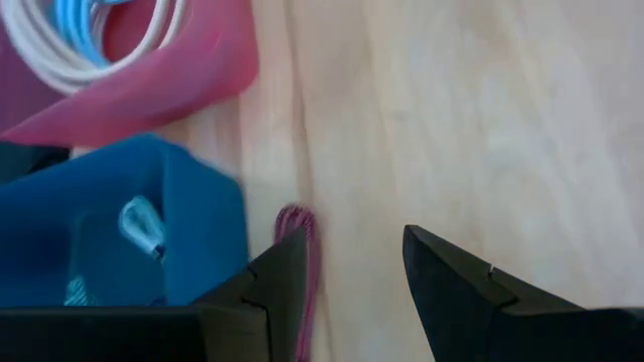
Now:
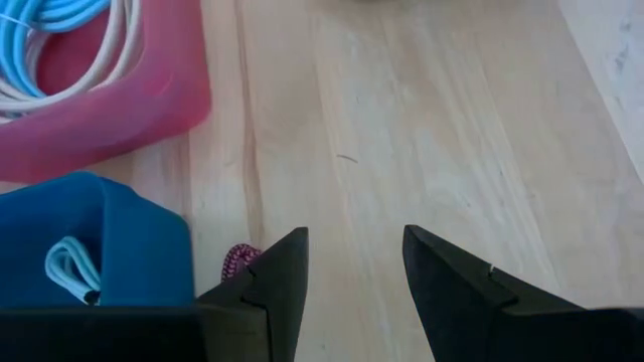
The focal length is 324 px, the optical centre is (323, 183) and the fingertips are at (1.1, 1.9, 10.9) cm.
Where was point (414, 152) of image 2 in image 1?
[474, 106]
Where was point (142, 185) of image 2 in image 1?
[197, 146]
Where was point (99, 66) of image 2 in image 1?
[153, 33]
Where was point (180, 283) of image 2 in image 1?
[235, 242]
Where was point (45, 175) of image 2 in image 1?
[114, 137]
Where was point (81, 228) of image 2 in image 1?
[148, 187]
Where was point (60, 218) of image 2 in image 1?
[129, 178]
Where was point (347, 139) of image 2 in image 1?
[399, 96]
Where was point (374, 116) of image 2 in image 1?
[430, 68]
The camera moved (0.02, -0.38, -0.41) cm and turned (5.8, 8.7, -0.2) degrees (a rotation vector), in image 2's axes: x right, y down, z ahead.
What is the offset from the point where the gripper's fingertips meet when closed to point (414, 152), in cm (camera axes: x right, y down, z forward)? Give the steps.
In image 1: (474, 106)
Lens distortion: small
Corrected for the turn = (474, 106) rotated by (-5.8, -8.7, 0.2) degrees = (416, 144)
Disparity in y = 144 - 152 = -8 px, too small to triangulate
Estimated depth ≈ 18.0 cm
Right of the camera = (x - centre x) * depth / focal length = (414 - 323) * 18.0 / 324 = 5.1 cm
Down from the camera = (y - centre y) * depth / focal length = (152 - 183) * 18.0 / 324 = -1.7 cm
Offset = (right, down, depth) - fingertips = (5.1, -1.7, 18.0) - (1.1, 1.9, 10.9) = (4.0, -3.6, 7.1) cm
Would closing now pinch that exact spot? no
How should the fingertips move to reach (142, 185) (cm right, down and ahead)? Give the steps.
In image 1: (197, 146)
Lens distortion: small
Corrected for the turn = (197, 146) rotated by (-5.8, -8.7, 0.2) degrees = (137, 177)
Disparity in y = 177 - 185 = -8 px, too small to triangulate
Estimated depth ≈ 22.3 cm
Right of the camera = (x - centre x) * depth / focal length = (142 - 323) * 22.3 / 324 = -12.5 cm
Down from the camera = (y - centre y) * depth / focal length = (185 - 183) * 22.3 / 324 = 0.1 cm
Offset = (right, down, depth) - fingertips = (-12.5, 0.1, 22.3) - (1.1, 1.9, 10.9) = (-13.6, -1.8, 11.4) cm
Would closing now pinch that exact spot? no
